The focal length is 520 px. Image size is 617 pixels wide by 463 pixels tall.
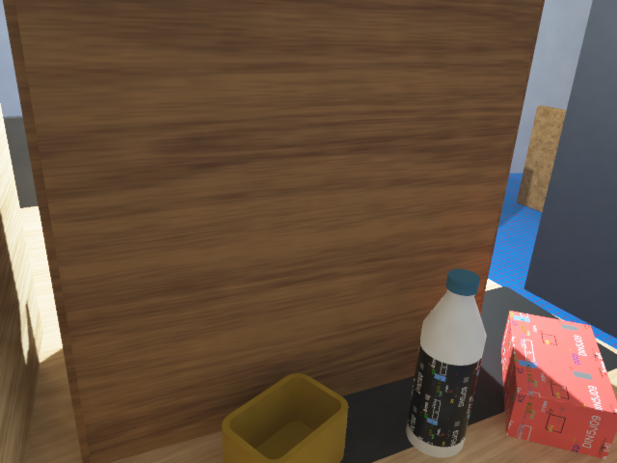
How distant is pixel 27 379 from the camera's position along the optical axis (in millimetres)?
573

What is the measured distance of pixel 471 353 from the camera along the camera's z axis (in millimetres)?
500

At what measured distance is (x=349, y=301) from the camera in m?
0.577

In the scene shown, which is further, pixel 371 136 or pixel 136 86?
pixel 371 136

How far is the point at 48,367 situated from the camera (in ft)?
2.146

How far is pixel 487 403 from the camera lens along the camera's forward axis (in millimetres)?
629

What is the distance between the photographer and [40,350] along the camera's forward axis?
0.678 metres

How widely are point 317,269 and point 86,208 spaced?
0.758 feet

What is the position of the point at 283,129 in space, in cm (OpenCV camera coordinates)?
(-2.2, -9.1, 46.6)

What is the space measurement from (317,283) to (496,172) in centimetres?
24.2

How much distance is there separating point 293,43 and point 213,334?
28.3 centimetres

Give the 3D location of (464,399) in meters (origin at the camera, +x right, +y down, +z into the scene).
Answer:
(0.156, 0.168, 0.523)

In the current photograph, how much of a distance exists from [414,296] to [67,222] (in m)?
0.383

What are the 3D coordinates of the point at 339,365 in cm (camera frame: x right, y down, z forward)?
(3.6, 15.5, 60.8)

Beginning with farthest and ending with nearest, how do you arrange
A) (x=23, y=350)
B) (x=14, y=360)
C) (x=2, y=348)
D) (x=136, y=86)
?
(x=23, y=350), (x=14, y=360), (x=2, y=348), (x=136, y=86)

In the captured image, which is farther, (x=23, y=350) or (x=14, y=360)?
(x=23, y=350)

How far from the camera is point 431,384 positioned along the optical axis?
1.712 ft

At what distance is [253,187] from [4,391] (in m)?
0.285

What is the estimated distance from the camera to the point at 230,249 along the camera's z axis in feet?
1.608

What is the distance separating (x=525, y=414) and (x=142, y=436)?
0.405 m

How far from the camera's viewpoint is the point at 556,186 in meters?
1.979

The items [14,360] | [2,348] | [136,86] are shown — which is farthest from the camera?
[14,360]

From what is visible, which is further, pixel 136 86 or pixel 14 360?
pixel 14 360
